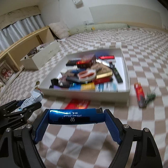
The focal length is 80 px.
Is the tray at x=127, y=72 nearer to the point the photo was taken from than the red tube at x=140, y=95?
Nope
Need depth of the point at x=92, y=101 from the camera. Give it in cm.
About 22 cm
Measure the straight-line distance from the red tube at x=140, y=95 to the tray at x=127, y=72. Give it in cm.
About 7 cm
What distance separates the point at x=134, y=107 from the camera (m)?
About 0.17 m
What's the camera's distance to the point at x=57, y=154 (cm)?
About 12 cm
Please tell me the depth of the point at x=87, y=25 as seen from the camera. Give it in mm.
About 1007 mm
